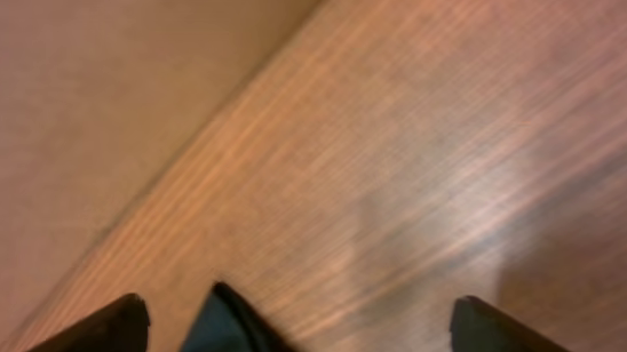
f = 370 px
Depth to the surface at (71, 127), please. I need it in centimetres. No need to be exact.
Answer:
Approx. 20 centimetres
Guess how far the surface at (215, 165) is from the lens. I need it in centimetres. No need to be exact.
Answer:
Approx. 26 centimetres
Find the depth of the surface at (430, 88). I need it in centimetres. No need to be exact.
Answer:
Approx. 20 centimetres
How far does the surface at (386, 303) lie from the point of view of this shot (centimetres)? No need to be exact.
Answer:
Approx. 19 centimetres
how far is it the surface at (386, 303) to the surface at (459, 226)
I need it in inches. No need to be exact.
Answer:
Approx. 2 inches
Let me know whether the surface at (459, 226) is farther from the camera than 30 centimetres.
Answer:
No
